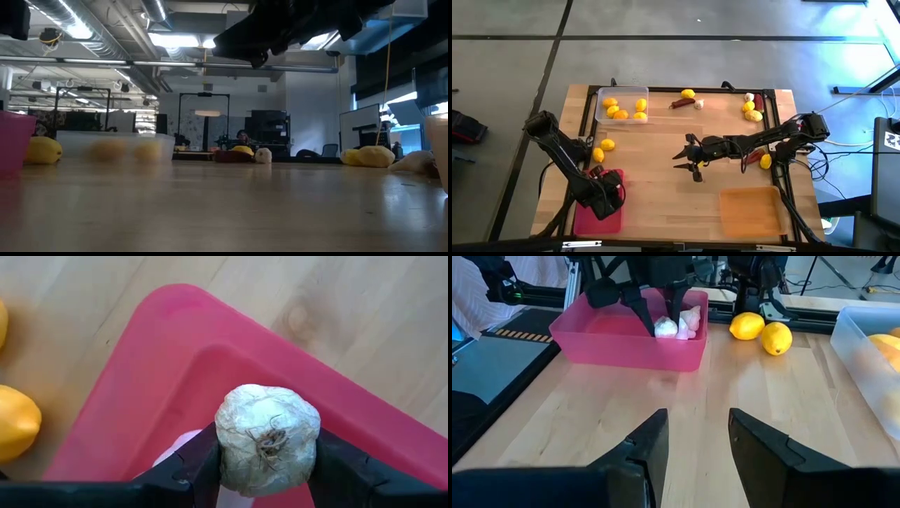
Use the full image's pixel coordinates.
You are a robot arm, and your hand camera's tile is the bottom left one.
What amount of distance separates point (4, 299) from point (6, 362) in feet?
0.15

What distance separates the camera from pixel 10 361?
0.604 feet

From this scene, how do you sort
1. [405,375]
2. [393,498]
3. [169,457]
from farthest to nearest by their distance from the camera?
1. [405,375]
2. [169,457]
3. [393,498]

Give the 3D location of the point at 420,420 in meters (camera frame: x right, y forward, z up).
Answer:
(0.119, 0.147, -0.023)

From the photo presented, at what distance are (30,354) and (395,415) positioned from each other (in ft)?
0.81

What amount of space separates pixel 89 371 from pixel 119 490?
6.37 inches

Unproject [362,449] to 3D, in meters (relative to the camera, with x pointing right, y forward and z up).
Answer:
(0.085, 0.152, -0.041)

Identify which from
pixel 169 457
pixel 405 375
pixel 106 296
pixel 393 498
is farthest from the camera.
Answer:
pixel 106 296

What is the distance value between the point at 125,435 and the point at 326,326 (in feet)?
0.49

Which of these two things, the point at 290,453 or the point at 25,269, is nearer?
the point at 290,453

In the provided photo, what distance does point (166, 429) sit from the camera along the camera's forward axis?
0.17 m

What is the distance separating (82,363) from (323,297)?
16.5 centimetres

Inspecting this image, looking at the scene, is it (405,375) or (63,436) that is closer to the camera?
(405,375)

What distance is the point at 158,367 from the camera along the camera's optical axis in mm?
169

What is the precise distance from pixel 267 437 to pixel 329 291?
4.43 inches

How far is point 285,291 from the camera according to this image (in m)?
0.16

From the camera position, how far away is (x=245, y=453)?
0.283 feet

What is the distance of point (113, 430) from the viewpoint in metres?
0.17

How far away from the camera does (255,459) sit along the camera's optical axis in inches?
3.40

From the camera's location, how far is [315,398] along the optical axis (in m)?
0.16

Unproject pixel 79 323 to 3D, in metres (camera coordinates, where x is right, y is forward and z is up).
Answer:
(-0.099, 0.176, 0.040)

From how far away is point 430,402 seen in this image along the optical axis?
0.481ft
